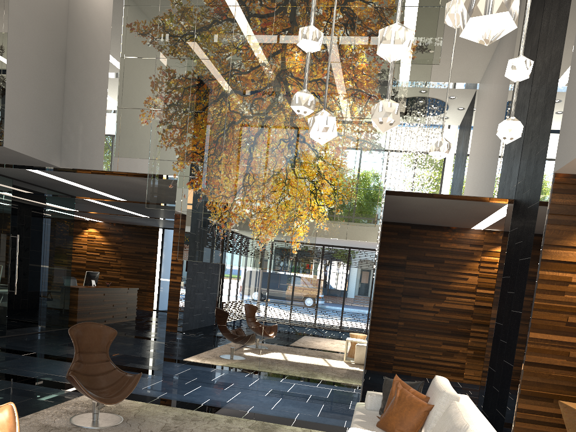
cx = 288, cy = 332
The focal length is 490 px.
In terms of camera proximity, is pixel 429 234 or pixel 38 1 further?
pixel 429 234

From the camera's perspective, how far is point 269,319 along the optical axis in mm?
6552

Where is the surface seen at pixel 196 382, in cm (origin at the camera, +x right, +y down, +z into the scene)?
(-128, 70, 681)

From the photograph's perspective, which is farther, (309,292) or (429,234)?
(429,234)

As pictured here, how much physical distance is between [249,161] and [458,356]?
5.51m

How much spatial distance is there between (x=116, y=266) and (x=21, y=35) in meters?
10.9

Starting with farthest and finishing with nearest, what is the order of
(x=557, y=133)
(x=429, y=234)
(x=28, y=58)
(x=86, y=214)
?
(x=86, y=214) > (x=429, y=234) > (x=28, y=58) > (x=557, y=133)

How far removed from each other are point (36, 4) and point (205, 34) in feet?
8.17

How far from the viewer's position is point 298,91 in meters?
0.69

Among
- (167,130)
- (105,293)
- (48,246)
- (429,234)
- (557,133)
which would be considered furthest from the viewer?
(105,293)

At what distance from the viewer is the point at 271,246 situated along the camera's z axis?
18.1 ft

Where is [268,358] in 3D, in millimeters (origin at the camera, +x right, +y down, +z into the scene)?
(-264, 355, 6606)

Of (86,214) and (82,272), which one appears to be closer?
(86,214)

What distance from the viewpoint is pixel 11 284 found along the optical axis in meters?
8.71

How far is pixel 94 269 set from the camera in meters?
16.6

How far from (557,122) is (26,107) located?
6161 mm

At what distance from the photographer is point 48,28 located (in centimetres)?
638

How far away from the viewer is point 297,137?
536 centimetres

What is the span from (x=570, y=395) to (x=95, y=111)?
6862 millimetres

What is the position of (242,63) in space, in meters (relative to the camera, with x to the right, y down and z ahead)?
(-0.51, -2.99, 5.40)

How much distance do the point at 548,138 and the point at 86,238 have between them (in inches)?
597

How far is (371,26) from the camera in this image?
16.8 feet

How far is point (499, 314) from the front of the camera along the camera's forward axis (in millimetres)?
5853
